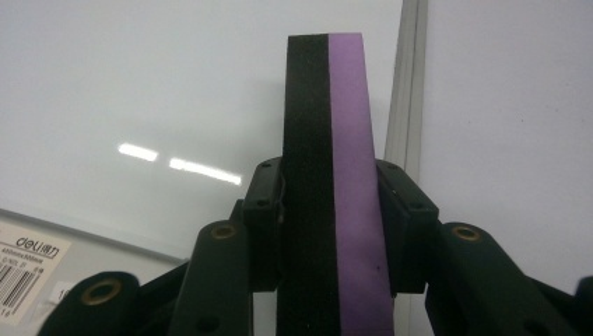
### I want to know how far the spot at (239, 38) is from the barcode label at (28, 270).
159 mm

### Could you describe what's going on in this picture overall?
A black gripper is holding a long block that is half black and half purple. Behind it are smooth white panels, one with bright light reflections on it. A printed label is partly visible in the lower left.

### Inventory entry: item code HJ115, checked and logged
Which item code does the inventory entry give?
HJ115

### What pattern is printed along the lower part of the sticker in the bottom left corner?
Black barcode stripes

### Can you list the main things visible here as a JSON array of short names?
["black gripper fingers", "black and purple block", "white panels", "printed label"]

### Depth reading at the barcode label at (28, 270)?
113 mm

